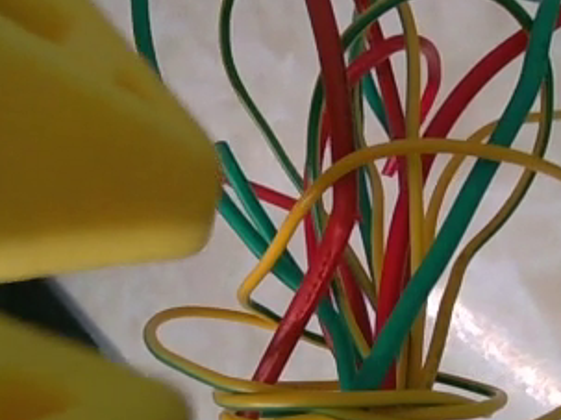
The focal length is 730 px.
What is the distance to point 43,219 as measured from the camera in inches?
3.36

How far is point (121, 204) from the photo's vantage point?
8.7 centimetres

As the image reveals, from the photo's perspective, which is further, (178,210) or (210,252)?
(210,252)

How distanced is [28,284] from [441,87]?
0.28m

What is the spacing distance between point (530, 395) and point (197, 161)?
0.19 meters

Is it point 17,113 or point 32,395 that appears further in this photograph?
point 17,113

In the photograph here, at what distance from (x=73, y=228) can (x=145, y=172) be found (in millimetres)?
11

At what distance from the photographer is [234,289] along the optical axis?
13.15 inches

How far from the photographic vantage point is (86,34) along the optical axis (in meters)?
0.09

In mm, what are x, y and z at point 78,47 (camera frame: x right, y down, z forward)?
(-22, -18, 85)

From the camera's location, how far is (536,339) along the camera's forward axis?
237 millimetres

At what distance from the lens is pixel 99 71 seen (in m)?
0.08

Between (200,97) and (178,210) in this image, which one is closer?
(178,210)

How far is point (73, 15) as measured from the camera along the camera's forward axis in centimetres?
8.9

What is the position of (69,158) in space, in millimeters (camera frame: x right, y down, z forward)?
(-22, -6, 82)

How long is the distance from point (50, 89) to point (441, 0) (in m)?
0.21

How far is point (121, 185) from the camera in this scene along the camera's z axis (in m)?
0.09

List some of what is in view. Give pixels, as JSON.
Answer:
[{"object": "cables", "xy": [393, 182]}]
